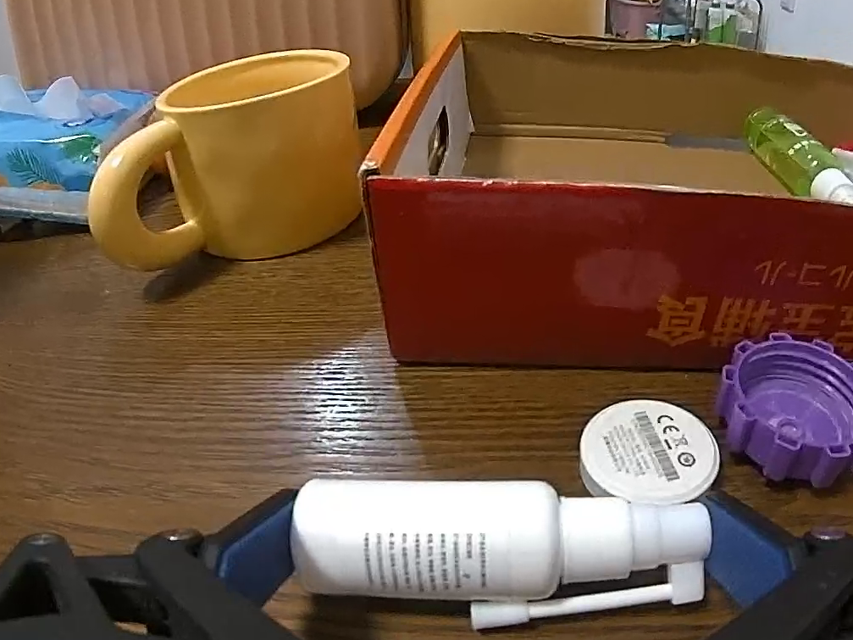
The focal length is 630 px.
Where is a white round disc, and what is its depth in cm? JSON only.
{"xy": [650, 452], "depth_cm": 17.2}
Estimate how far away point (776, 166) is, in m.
0.334
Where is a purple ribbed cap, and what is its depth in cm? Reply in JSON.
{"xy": [802, 409], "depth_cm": 18.1}
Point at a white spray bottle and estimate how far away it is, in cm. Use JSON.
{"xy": [425, 545], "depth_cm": 13.0}
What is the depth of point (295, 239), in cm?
27.2
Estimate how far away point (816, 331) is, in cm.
19.5
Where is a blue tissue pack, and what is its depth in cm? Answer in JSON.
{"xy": [36, 134], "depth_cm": 27.1}
